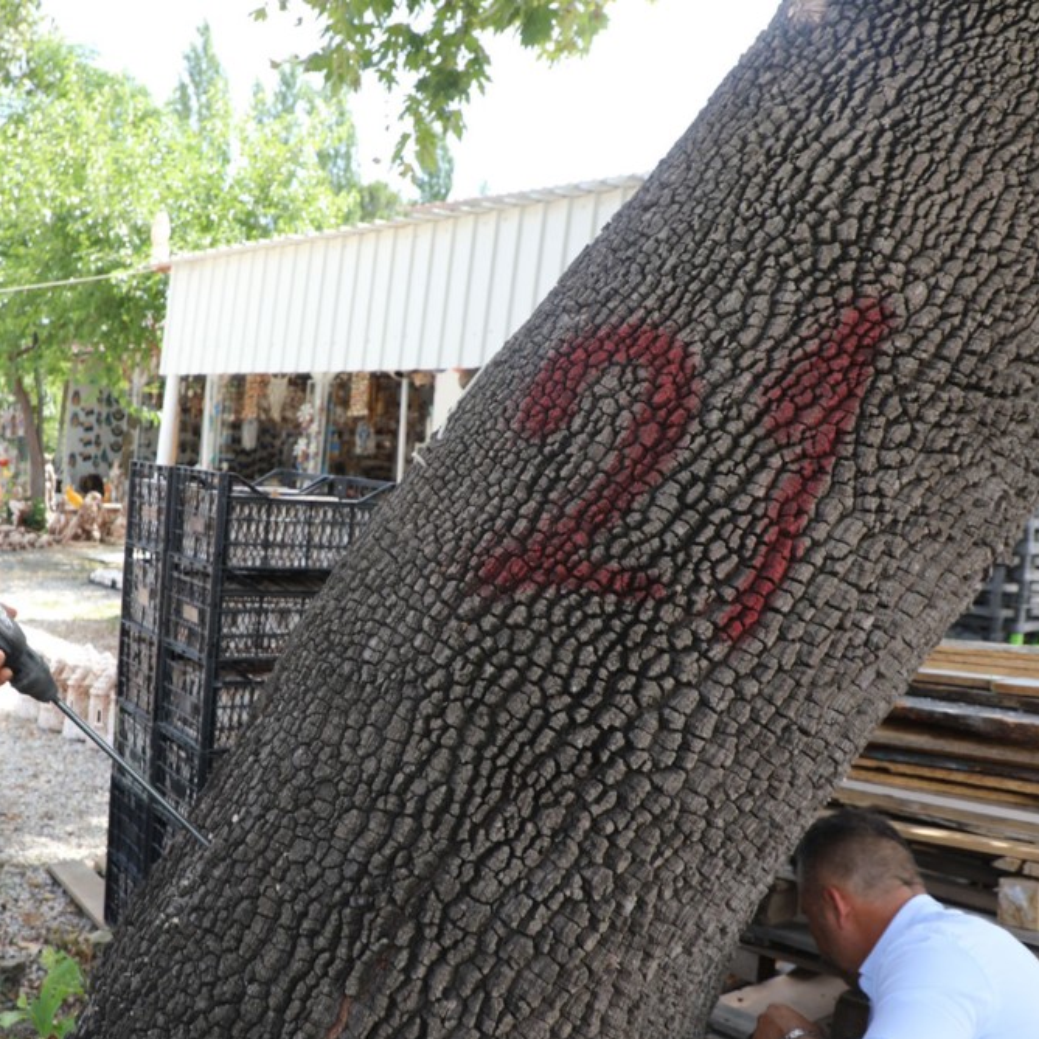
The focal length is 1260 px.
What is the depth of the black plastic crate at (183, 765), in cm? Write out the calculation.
Endpoints: (225, 747), (187, 815)
True size ≈ 26.6 cm
Size in the image = √((225 - 187)² + (815 - 747)²) = 78 px
Distance from the camera = focal length · true size / size in the image = 1260 · 26.6 / 78 = 429.7 cm
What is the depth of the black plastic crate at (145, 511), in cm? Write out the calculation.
Endpoints: (149, 461), (144, 549)
True size ≈ 31.7 cm
Size in the image = √((149 - 144)² + (549 - 461)²) = 88 px
Distance from the camera = focal length · true size / size in the image = 1260 · 31.7 / 88 = 453.9 cm
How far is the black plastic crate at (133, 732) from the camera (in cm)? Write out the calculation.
Endpoints: (119, 697), (147, 776)
True size ≈ 31.3 cm
Size in the image = √((147 - 119)² + (776 - 697)²) = 84 px
Distance from the camera = focal length · true size / size in the image = 1260 · 31.3 / 84 = 469.5 cm
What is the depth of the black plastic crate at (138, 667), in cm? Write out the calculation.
Endpoints: (138, 626), (135, 708)
True size ≈ 30.8 cm
Size in the image = √((138 - 135)² + (708 - 626)²) = 82 px
Distance from the camera = focal length · true size / size in the image = 1260 · 30.8 / 82 = 473.3 cm
